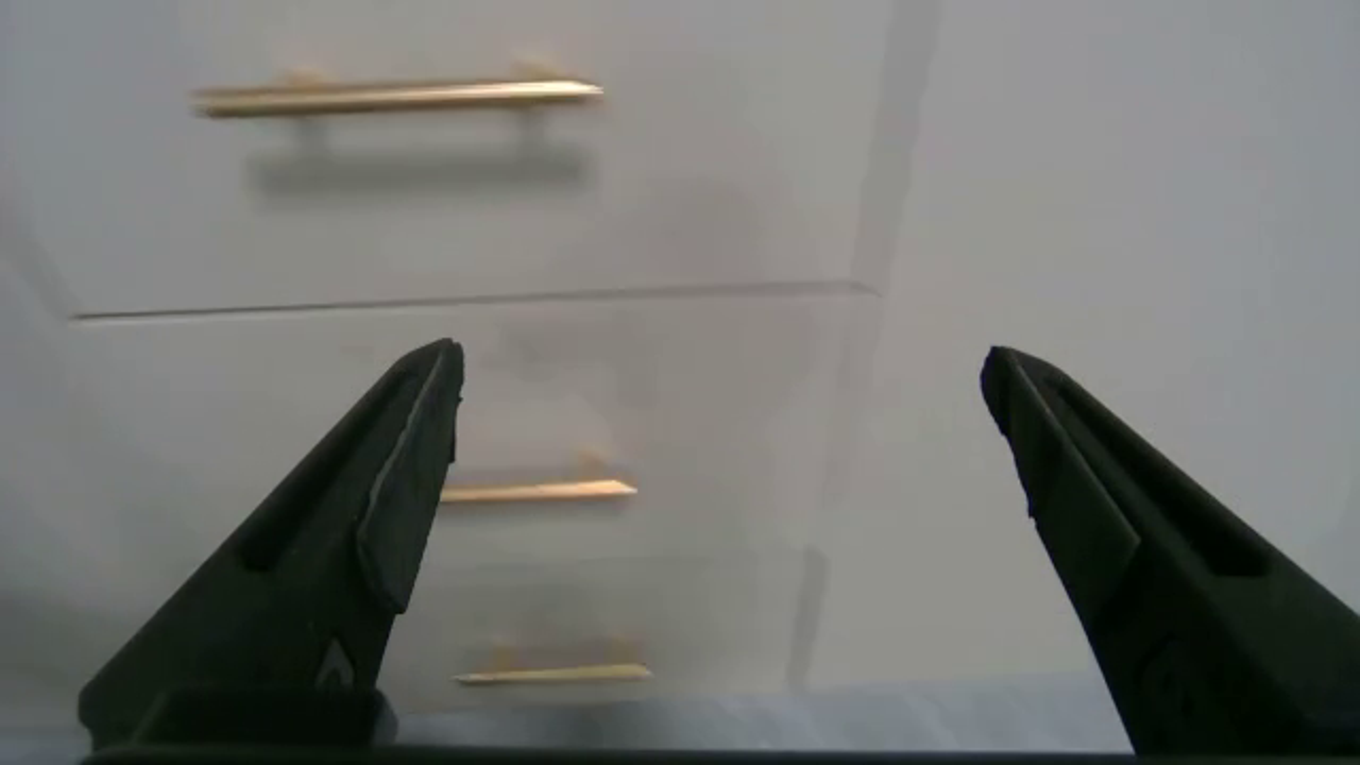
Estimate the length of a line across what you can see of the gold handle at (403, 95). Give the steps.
True span ≈ 15.1 cm
Edges: (194, 104), (599, 88)
Span in the image = √((599 - 194)² + (104 - 88)²) = 405 px
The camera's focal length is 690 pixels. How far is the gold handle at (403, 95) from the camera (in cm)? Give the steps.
Depth = focal length × true span / span in the image = 690 × 15.1 / 405 = 25.7 cm
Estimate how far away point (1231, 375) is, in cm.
43.9
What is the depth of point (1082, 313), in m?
0.391
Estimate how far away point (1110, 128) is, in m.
0.317
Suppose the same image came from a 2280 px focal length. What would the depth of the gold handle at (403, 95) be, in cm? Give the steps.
Depth = focal length × true span / span in the image = 2280 × 15.1 / 405 = 85.0 cm
